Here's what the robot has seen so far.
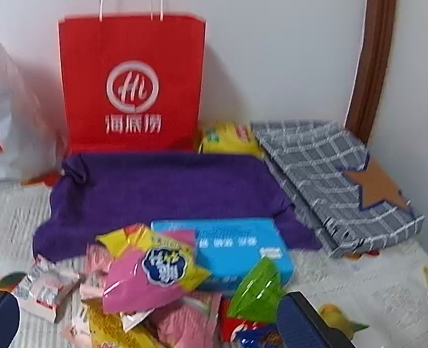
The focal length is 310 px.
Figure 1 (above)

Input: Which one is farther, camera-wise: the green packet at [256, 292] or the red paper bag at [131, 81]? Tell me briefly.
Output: Probably the red paper bag.
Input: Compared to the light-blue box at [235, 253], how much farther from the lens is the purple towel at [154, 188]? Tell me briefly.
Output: Around 17.6 cm deeper.
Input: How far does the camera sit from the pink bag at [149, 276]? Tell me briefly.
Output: Approximately 23.4 cm.
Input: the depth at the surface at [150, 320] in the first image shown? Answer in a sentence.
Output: That's 26.3 cm.
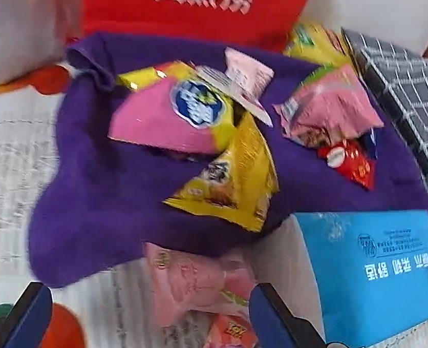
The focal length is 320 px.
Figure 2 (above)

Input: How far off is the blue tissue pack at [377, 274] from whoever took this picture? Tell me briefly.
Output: Approximately 16.5 cm.
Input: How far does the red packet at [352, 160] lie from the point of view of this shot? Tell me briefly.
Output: About 28.5 cm from the camera.
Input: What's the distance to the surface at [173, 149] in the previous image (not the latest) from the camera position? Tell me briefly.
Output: Roughly 55.5 cm.
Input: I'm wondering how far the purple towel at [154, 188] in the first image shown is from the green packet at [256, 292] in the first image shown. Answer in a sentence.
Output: The distance is about 27.4 cm.
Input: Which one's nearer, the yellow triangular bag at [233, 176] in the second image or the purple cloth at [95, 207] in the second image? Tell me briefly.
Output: Closer: the purple cloth
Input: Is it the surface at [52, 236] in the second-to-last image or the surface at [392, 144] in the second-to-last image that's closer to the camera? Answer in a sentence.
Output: The surface at [52, 236] in the second-to-last image is the nearer one.
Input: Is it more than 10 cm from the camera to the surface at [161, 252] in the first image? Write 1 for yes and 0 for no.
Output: 1
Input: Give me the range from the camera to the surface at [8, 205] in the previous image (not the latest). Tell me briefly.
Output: Depth: 41.6 cm.
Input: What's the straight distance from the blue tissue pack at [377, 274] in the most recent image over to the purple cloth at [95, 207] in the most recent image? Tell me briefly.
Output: About 17.0 cm.
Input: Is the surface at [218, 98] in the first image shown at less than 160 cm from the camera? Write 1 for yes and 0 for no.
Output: 1
